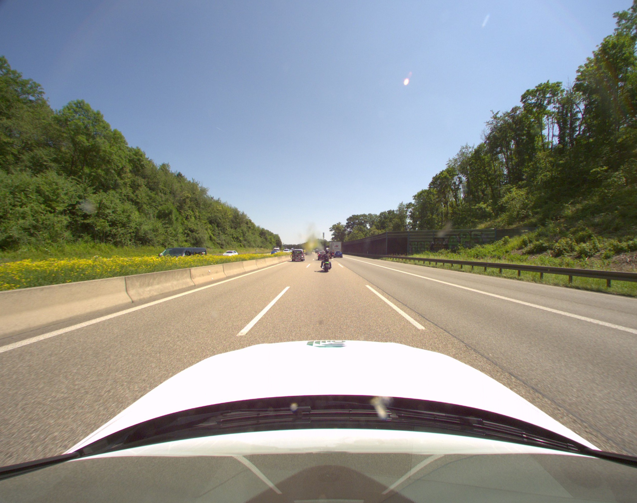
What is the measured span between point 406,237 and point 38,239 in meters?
47.8

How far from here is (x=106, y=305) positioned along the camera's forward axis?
252 inches

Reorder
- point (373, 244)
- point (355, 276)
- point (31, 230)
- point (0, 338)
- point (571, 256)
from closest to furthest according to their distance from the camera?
point (0, 338) < point (355, 276) < point (571, 256) < point (31, 230) < point (373, 244)

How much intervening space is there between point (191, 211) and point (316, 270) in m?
75.3

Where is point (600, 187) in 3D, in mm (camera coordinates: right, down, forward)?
(34578, -7655, 29701)

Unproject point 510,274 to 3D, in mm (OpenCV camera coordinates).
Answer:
(10445, 1351, 13287)

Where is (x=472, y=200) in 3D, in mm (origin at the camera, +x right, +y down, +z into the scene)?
(44260, -14572, 70294)

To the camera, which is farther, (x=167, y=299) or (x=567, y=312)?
(x=167, y=299)

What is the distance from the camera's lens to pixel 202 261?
41.5 ft

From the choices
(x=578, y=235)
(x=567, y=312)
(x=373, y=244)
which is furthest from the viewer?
(x=373, y=244)

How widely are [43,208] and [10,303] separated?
3588 centimetres

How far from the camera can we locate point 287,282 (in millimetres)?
11731

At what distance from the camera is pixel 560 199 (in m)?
37.7

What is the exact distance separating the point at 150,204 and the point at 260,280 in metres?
58.2

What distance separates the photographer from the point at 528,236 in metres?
25.6

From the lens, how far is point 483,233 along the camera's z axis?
107 feet

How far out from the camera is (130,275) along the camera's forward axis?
7.49 metres

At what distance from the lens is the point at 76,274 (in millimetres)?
6276

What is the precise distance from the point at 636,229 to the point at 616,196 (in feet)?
39.8

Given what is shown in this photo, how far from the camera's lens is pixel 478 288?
30.3 feet

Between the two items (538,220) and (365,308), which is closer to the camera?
(365,308)

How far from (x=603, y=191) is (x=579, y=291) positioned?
26677mm

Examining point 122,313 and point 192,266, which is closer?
point 122,313
